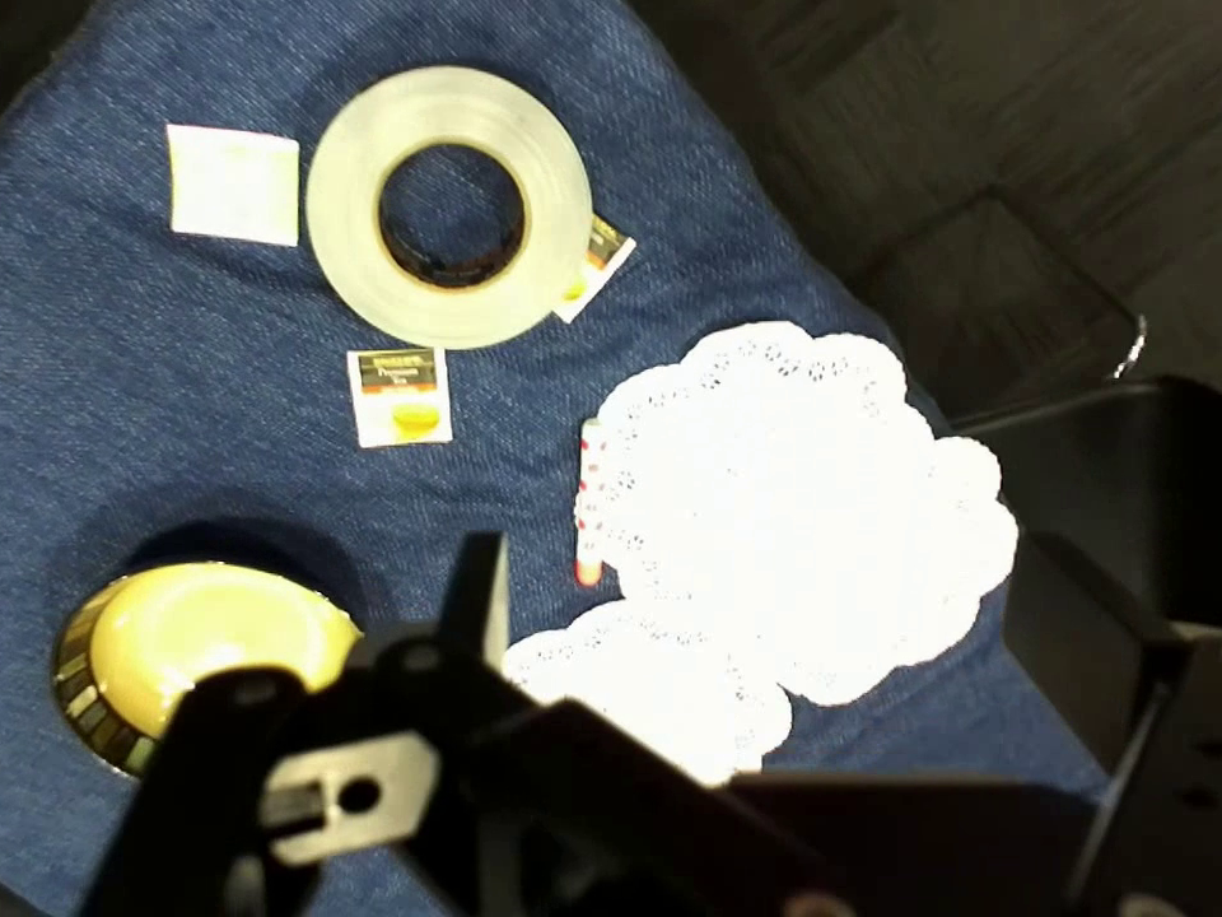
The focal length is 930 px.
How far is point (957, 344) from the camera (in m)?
1.494
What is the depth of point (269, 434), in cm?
57.4
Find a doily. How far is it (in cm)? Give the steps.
Pixel: (808, 510)
Opposite edges: (709, 633), (893, 355)
Size in pixels = √((893 - 709)² + (633 - 355)²) = 333 px
Physical size ≈ 24.6 cm
Depth = focal length × physical size / size in pixels = 930 × 24.6 / 333 = 68.7 cm
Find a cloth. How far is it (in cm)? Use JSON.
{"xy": [74, 382], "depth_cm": 53.9}
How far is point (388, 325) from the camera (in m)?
0.506
